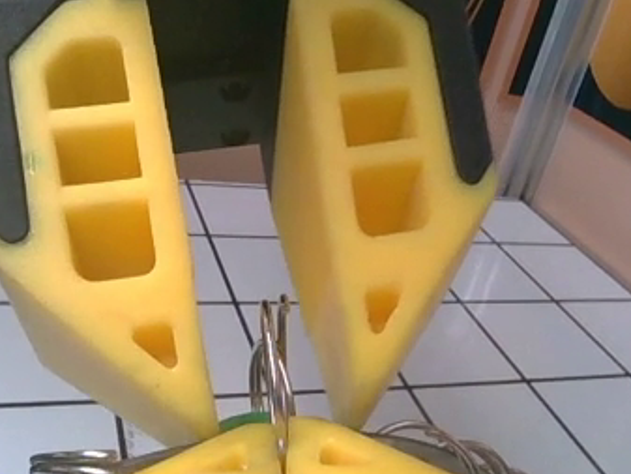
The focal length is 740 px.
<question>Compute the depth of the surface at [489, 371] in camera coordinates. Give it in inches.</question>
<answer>roughly 22 in</answer>
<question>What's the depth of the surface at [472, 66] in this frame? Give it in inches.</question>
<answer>roughly 4 in</answer>
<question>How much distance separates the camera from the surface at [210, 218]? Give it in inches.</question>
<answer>roughly 26 in</answer>
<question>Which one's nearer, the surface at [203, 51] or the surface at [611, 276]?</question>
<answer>the surface at [203, 51]</answer>
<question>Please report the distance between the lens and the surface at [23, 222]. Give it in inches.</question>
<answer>roughly 4 in</answer>
